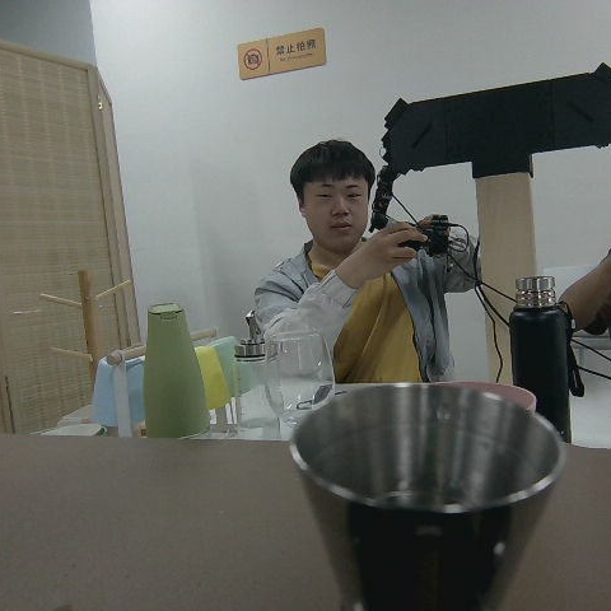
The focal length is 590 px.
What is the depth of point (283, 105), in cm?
255.4
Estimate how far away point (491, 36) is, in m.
2.285
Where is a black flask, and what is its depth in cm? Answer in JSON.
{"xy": [539, 349], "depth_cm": 74.3}
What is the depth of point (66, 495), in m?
0.470
